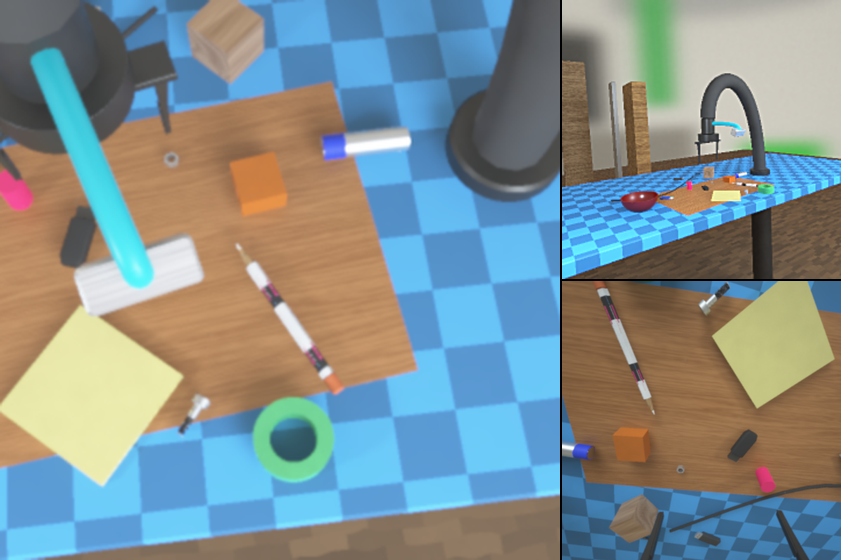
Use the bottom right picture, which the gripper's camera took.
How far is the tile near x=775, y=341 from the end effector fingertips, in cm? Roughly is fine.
17
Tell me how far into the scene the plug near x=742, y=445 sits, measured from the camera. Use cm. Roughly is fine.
21
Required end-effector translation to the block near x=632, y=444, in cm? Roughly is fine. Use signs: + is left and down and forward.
[10, -2, 8]
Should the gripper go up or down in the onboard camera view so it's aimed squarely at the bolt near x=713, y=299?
up
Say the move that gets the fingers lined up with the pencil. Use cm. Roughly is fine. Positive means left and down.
[9, -13]
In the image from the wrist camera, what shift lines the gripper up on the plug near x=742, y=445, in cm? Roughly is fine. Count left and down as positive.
[-3, -2]
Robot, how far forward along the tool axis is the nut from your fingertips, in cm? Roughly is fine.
10
